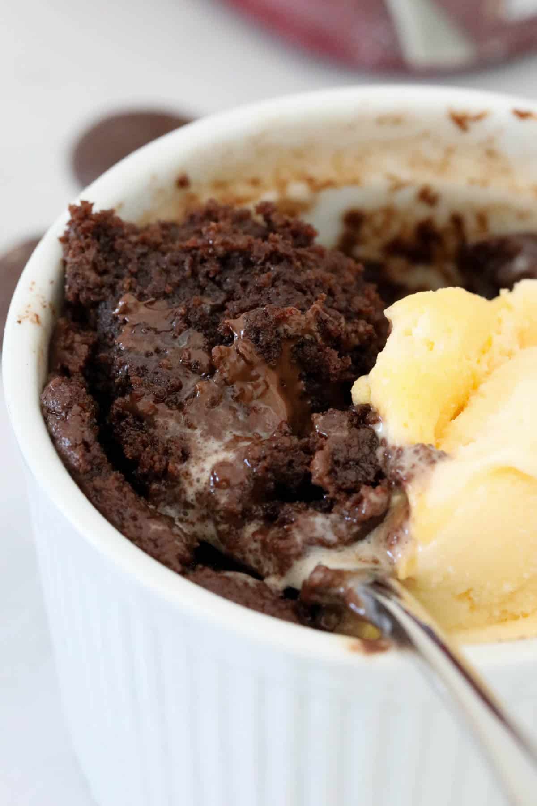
the spot at (41, 157) vs the spot at (465, 334) depth delta (m): 0.086
the spot at (264, 6) vs the spot at (530, 228) depth delta (m): 0.066
distance from camera to the chocolate chip at (118, 140) (m): 0.218
